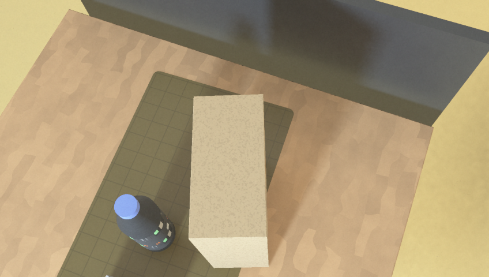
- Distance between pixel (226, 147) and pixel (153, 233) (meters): 0.195
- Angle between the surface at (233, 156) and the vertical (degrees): 90
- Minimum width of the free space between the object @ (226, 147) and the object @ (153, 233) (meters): 0.064
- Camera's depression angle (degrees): 67
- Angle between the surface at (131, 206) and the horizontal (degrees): 0
